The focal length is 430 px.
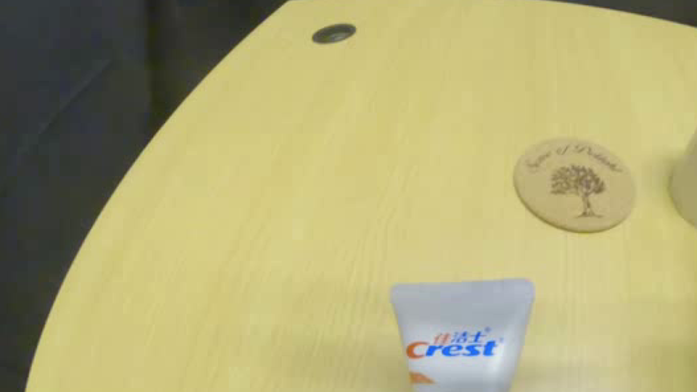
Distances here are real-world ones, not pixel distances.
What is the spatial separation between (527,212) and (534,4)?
1.349 ft

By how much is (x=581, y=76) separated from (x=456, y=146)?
0.18 meters

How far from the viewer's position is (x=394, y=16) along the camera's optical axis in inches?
21.54

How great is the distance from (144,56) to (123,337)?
77.4 cm

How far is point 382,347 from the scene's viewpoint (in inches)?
10.03

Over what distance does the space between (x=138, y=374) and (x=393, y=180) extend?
0.913 ft

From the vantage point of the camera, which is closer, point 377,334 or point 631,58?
point 377,334

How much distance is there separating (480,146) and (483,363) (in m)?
0.27

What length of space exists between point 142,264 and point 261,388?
18.1cm

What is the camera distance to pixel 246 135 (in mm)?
431

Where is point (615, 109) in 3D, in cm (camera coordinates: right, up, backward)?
(24.8, 10.3, -33.9)

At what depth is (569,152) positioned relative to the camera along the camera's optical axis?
319 mm

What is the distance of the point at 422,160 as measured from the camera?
1.155 ft

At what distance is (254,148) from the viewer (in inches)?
16.26

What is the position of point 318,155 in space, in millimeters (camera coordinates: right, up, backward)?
(-29, 42, -385)

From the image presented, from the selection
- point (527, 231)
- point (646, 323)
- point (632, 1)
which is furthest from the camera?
point (632, 1)

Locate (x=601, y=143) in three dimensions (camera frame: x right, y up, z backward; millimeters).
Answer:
(215, 57, -317)

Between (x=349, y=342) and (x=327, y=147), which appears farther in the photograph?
(x=327, y=147)

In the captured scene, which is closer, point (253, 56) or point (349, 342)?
point (349, 342)

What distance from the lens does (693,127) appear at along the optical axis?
29.7cm

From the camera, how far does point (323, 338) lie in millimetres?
270

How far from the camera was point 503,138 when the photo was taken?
1.143 feet

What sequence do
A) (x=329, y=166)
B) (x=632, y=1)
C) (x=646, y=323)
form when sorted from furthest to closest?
1. (x=632, y=1)
2. (x=329, y=166)
3. (x=646, y=323)
